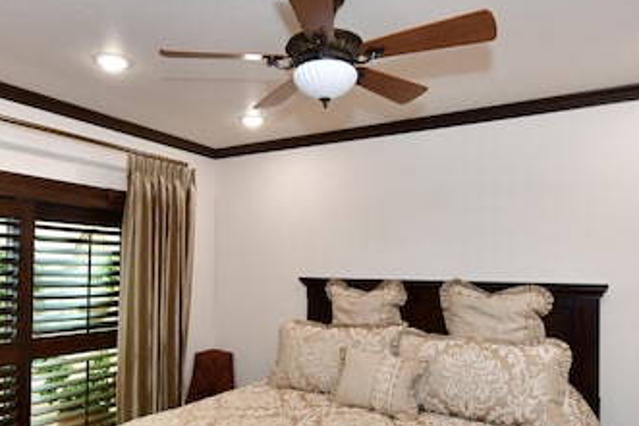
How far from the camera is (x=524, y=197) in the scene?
10.4ft

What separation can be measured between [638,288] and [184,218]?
289 centimetres

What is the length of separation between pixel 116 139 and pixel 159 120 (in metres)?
0.33

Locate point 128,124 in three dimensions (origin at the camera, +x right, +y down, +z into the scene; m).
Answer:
(-1.32, -0.59, 3.62)

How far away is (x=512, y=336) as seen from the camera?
2.85 metres

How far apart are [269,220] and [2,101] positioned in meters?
1.95

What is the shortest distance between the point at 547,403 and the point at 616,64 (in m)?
1.61

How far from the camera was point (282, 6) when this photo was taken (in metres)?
2.05

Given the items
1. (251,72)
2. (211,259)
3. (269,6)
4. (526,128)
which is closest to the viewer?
(269,6)

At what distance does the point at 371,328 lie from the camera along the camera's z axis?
3066mm

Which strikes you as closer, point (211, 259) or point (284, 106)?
point (284, 106)

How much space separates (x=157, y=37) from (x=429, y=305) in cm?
217

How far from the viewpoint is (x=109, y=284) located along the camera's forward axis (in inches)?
135

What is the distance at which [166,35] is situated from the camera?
2.30 meters

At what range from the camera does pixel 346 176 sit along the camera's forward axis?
3.81m

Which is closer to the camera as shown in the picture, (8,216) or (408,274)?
(8,216)

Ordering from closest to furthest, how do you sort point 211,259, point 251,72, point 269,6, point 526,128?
1. point 269,6
2. point 251,72
3. point 526,128
4. point 211,259

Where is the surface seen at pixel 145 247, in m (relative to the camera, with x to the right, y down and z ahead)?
(-1.19, 0.25, 3.51)

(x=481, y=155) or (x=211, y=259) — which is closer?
(x=481, y=155)

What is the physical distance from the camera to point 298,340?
3.10 meters

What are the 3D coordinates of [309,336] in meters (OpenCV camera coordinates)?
(-0.07, 0.75, 3.08)

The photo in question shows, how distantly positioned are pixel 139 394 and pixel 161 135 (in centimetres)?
185

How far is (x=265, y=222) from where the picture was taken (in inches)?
162
